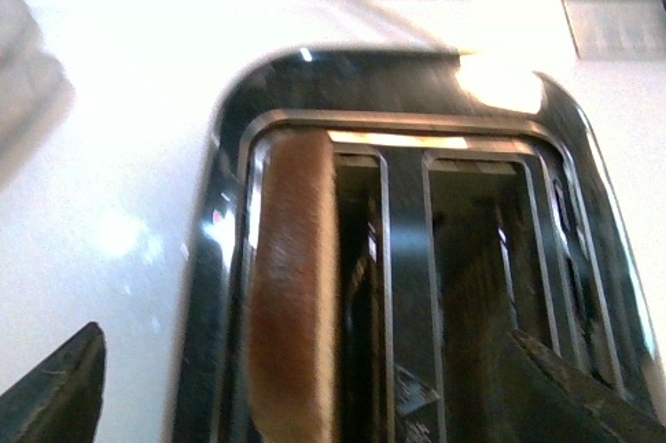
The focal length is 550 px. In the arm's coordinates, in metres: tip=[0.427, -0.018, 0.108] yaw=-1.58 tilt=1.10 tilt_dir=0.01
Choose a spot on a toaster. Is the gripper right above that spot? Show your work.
Toaster: at (408, 109)
Going straight down, the gripper lands at: (291, 397)
Gap right in the image ≈ 0.049 m
Gap up in the image ≈ 0.115 m
Image right, in the arm's axes = (cos(yaw), sin(yaw)) = (cos(-1.58), sin(-1.58)) = (-0.009, -1.000)
Image up, in the arm's axes = (-sin(yaw), cos(yaw)) = (1.000, -0.009)
Move = gap right * image right + gap up * image up = 0.049 * (-0.009, -1.000) + 0.115 * (1.000, -0.009) = (0.115, -0.050) m
Target = tip + move = (0.427, -0.018) + (0.115, -0.050) = (0.542, -0.068) m
Length of the move = sqrt(0.115^2 + (-0.050)^2) = 0.125 m
Lined up (within 0.02 m)? 0.125 >= 0.02, so no
